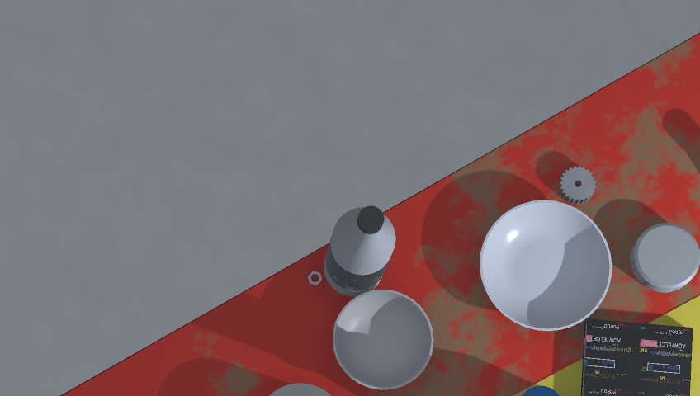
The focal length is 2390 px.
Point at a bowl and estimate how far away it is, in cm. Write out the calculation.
Pixel: (383, 339)
Endpoints: (333, 339), (432, 339)
Size in pixels = 432 - 333 = 99 px
True size ≈ 12.5 cm
Distance from the camera = focal length * true size / size in pixels = 2390 * 12.5 / 99 = 301.8 cm
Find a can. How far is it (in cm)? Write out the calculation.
Pixel: (665, 257)
Endpoints: (640, 282), (690, 233)
Size in pixels = sqrt((690 - 640)^2 + (282 - 233)^2) = 70 px
True size ≈ 8.9 cm
Distance from the camera = focal length * true size / size in pixels = 2390 * 8.9 / 70 = 303.9 cm
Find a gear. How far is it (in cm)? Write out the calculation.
Pixel: (572, 189)
Endpoints: (562, 174), (591, 195)
Size in pixels = sqrt((591 - 562)^2 + (195 - 174)^2) = 36 px
True size ≈ 4.6 cm
Distance from the camera = focal length * true size / size in pixels = 2390 * 4.6 / 36 = 305.4 cm
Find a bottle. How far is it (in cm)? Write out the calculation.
Pixel: (359, 251)
Endpoints: (330, 241), (389, 260)
Size in pixels = sqrt((389 - 330)^2 + (260 - 241)^2) = 62 px
True size ≈ 7.4 cm
Distance from the camera = focal length * true size / size in pixels = 2390 * 7.4 / 62 = 285.3 cm
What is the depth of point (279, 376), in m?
2.992
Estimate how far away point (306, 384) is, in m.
2.944
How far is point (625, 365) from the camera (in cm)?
300.0
